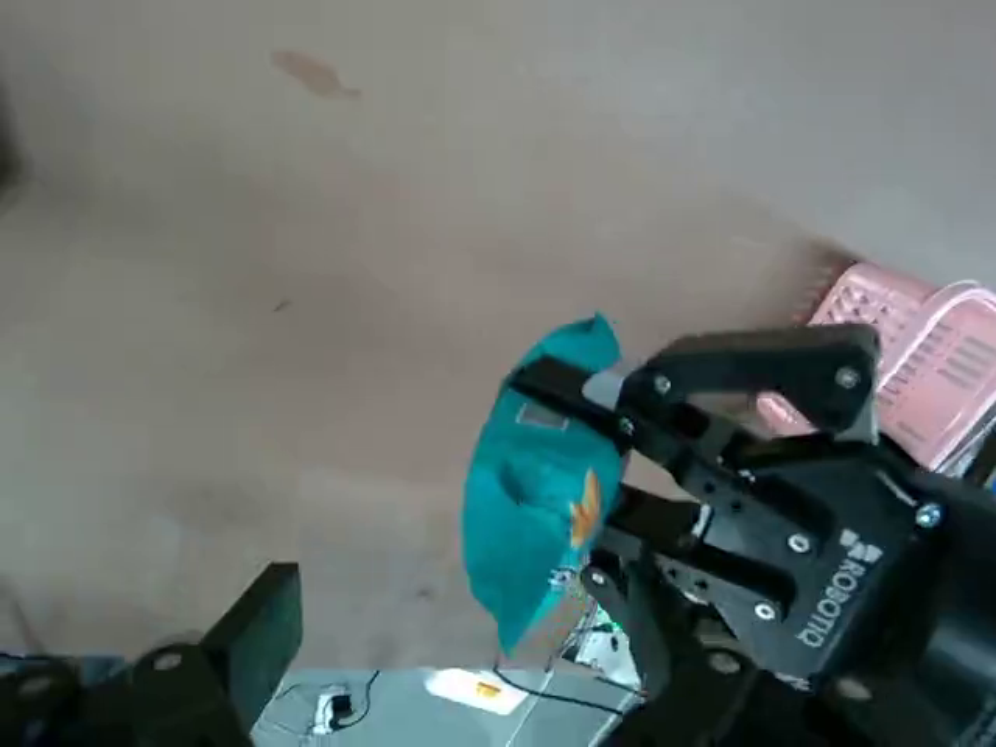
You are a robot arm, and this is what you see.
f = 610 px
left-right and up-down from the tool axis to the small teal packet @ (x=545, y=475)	0.8 inches right, then 0.9 inches up
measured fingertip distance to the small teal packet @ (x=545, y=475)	1.4 inches
